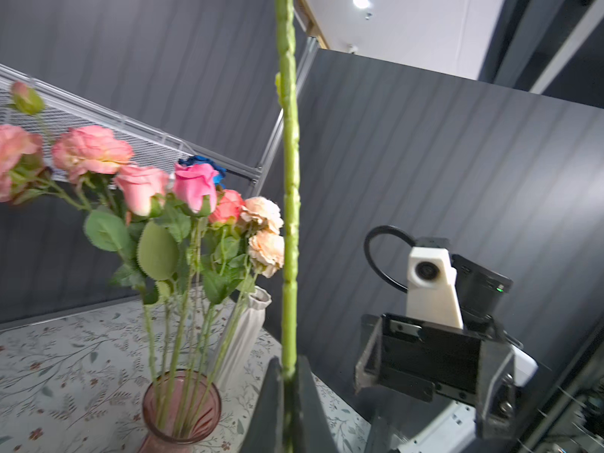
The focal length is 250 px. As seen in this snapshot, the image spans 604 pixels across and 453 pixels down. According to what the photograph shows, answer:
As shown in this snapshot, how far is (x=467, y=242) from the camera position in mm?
713

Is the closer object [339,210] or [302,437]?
[302,437]

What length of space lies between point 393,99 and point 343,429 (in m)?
0.89

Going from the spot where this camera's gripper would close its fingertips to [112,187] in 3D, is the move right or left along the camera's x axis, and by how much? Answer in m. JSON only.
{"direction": "left", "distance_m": 0.221}

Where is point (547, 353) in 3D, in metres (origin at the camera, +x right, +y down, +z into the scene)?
(0.584, 0.284, 0.643)

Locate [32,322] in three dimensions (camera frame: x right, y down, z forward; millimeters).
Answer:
(-597, 199, 524)

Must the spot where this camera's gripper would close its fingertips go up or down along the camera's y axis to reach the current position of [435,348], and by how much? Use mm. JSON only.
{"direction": "down", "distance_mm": 62}

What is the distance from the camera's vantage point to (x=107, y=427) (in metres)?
0.43

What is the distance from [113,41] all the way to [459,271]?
26.88 inches

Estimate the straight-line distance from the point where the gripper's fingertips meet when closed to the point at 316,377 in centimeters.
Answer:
83.0

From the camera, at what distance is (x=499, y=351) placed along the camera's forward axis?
0.711ft

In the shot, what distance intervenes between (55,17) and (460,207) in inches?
36.84

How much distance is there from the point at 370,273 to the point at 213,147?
0.61 m

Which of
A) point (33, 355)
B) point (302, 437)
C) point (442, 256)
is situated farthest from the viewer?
point (33, 355)

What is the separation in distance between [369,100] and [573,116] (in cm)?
48.0

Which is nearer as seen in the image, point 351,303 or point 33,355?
point 33,355

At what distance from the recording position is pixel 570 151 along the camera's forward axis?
24.89 inches

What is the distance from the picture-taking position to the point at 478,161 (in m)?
0.70

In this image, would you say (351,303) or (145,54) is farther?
(351,303)

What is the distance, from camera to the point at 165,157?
0.61m

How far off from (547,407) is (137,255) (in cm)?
90.7

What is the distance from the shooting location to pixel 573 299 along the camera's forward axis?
2.054 ft

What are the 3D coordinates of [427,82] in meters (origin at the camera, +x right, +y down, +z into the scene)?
(0.360, -0.391, 0.759)

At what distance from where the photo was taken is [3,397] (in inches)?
15.47

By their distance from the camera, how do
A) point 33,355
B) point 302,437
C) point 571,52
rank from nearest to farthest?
1. point 302,437
2. point 33,355
3. point 571,52

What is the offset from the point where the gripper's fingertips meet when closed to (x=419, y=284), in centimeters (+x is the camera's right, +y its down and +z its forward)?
(12.1, 0.2, 16.2)

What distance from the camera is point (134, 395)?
49.9cm
